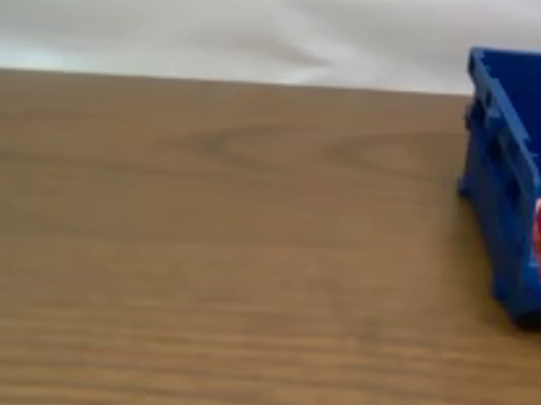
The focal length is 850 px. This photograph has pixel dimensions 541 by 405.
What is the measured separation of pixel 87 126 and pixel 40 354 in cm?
20.9

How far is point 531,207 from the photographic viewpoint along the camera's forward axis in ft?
1.160

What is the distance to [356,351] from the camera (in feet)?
1.210

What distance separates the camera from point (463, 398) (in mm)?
345

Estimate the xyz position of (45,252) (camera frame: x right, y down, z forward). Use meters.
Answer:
(-0.107, 0.024, 0.426)

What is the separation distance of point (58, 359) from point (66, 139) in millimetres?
197

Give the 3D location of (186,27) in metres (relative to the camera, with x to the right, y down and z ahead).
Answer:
(-0.054, -0.118, 0.590)

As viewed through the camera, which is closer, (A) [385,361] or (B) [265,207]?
(A) [385,361]

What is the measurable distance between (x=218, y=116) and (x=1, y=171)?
141 millimetres

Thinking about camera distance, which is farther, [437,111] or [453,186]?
[437,111]

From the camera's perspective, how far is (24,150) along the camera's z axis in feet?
1.688

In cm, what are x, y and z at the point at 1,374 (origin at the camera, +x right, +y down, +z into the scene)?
(-10.6, 6.9, 35.3)

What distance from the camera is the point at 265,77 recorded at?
0.607 m

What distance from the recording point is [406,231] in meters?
0.453

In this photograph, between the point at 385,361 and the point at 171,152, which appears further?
the point at 171,152

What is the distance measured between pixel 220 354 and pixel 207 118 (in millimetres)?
228

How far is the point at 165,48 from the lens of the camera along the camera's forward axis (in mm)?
598

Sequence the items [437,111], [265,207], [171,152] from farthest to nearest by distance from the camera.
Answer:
1. [437,111]
2. [171,152]
3. [265,207]

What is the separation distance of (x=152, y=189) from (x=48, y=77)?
0.554ft

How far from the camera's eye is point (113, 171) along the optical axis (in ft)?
1.631

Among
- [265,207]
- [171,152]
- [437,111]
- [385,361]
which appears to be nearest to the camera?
[385,361]

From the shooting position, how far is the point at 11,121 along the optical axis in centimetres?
54.4

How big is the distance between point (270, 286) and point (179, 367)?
0.068m
